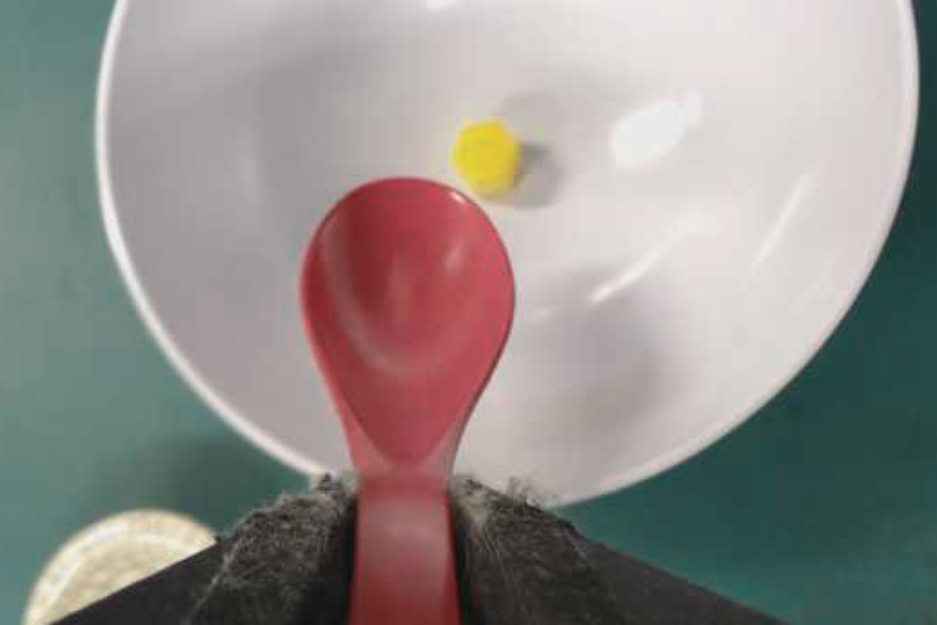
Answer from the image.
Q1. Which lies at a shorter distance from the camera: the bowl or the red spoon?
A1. The red spoon.

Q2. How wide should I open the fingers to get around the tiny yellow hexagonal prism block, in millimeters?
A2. 14 millimetres.

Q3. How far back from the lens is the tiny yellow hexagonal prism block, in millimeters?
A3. 261 millimetres.

